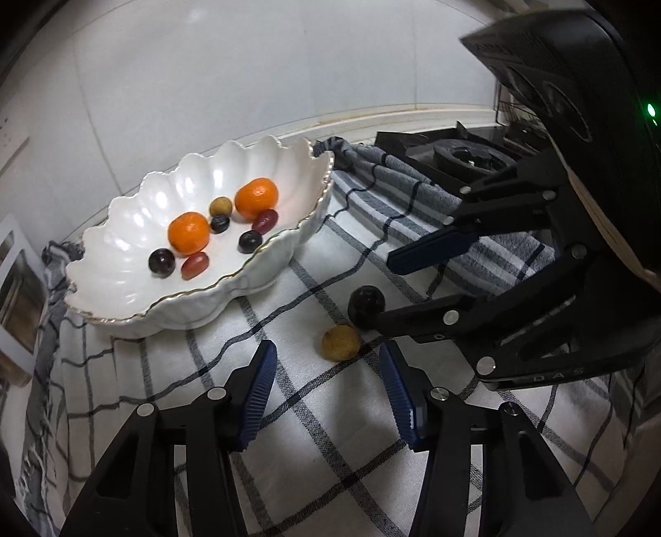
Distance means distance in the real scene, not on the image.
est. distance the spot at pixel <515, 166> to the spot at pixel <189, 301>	7.8 inches
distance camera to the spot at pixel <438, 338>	4.1 inches
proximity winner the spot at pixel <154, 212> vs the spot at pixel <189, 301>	the spot at pixel <189, 301>
